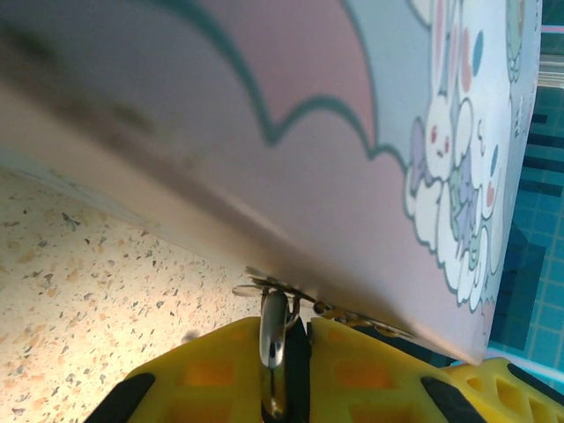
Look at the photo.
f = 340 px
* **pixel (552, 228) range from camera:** 574 mm
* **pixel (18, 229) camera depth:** 85 mm
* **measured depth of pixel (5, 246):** 83 mm
